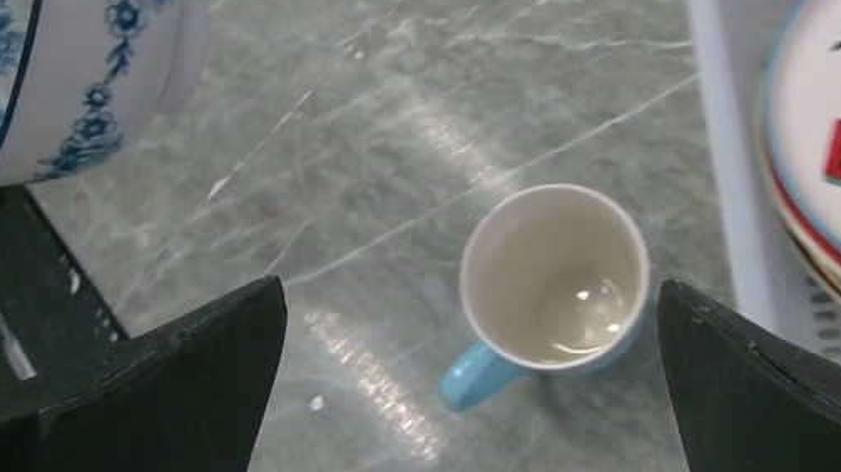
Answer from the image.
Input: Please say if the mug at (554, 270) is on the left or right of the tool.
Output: right
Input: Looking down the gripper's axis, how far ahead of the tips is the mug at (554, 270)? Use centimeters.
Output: approx. 13.1 centimetres
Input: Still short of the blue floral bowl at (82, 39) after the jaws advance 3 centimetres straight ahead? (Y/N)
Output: Y
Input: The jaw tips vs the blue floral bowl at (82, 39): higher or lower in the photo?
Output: lower
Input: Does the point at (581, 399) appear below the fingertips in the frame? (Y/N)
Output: Y
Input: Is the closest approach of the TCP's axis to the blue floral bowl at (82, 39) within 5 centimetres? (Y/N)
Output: N
